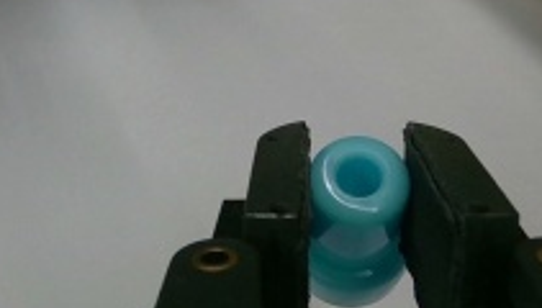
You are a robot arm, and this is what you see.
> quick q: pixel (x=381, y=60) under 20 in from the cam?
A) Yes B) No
A)
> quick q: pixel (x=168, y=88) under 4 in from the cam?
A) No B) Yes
A)
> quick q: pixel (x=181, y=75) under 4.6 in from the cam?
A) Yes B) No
B)
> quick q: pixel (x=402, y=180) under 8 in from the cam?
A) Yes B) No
A)
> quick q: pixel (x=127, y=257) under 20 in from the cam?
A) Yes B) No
A)
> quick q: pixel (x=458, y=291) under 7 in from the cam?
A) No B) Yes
B)
